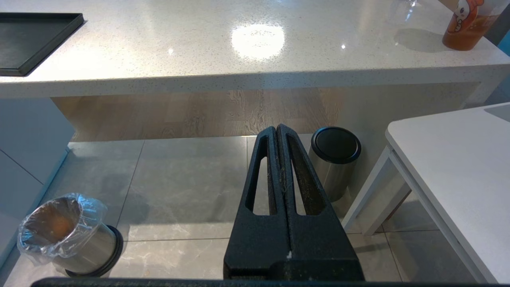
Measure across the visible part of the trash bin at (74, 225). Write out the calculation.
Real size: about 24.9 cm
Edge pixels: (61, 266), (84, 196)
Apparent size = sqrt((84 - 61)^2 + (266 - 196)^2) = 74 px
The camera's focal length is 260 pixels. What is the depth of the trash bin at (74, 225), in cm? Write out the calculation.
Depth = focal length * real size / apparent size = 260 * 24.9 / 74 = 87.5 cm
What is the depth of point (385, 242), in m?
1.074
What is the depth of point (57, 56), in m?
0.521
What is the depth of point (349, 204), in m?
1.175
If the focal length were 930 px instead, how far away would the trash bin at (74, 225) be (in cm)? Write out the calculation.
Depth = focal length * real size / apparent size = 930 * 24.9 / 74 = 312.9 cm
